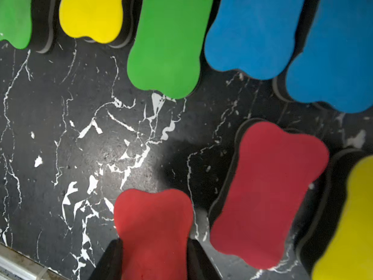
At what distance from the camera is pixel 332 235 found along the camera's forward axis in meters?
0.113

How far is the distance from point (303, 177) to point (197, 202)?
0.201 feet

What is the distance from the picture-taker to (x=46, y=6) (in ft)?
0.376

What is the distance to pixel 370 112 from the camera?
120 mm

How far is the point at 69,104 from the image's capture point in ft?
0.443

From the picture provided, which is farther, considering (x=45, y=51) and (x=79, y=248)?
(x=79, y=248)

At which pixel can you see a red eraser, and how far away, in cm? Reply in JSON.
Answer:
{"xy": [154, 216], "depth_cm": 8.9}

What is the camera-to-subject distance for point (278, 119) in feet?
0.408

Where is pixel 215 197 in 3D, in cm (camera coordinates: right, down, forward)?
(1.7, 3.4, 13.6)

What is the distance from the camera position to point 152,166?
0.137m

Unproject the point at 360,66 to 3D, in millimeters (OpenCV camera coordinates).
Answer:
(73, -29, 99)

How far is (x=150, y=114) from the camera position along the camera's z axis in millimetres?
130

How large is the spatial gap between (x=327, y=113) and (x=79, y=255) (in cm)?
19.5

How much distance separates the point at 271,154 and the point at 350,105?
0.123ft

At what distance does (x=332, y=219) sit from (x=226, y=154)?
0.189 feet

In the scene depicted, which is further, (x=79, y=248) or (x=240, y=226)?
(x=79, y=248)

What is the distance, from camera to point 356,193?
10.8cm

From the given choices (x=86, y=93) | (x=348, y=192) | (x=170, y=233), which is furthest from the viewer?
(x=86, y=93)
